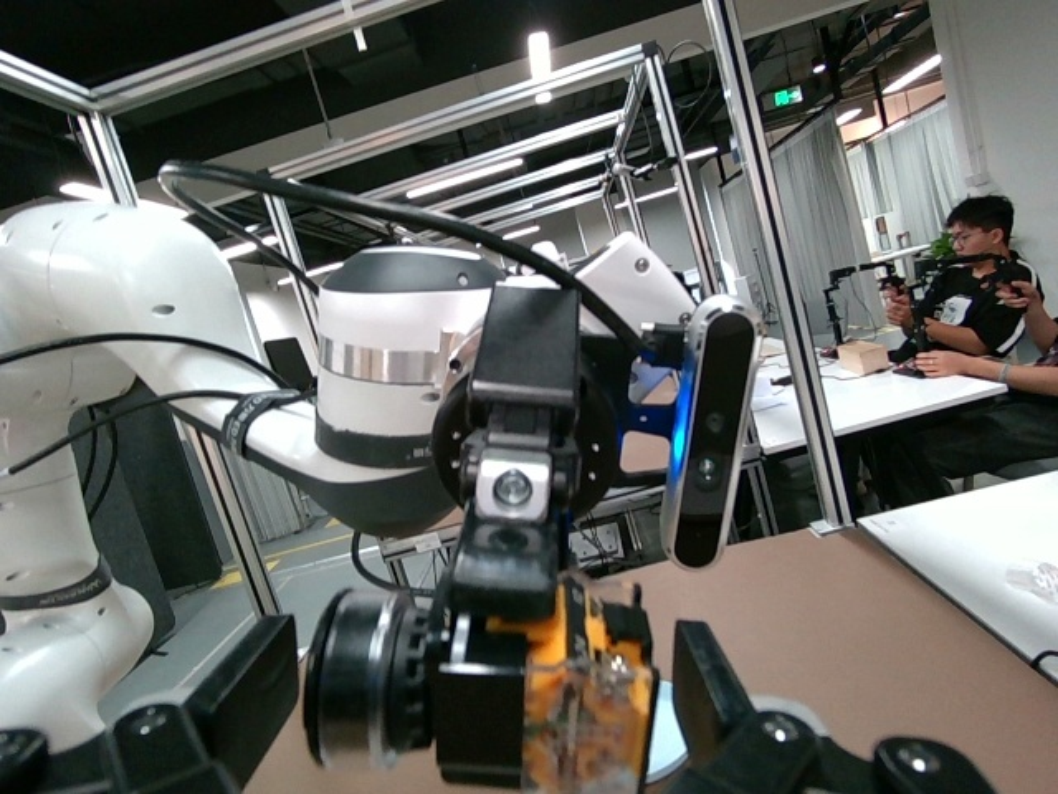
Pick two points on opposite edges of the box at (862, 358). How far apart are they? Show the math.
Real size: about 18.2 cm
Edges: (838, 358), (886, 358)
Apparent size = 886 - 838 = 48 px
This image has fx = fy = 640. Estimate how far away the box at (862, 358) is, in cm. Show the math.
Distance = focal length * real size / apparent size = 640 * 18.2 / 48 = 242.7 cm
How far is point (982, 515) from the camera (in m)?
1.114
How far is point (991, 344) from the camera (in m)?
2.399
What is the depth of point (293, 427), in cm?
36.4
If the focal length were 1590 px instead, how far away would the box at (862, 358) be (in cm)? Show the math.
Distance = focal length * real size / apparent size = 1590 * 18.2 / 48 = 602.9 cm
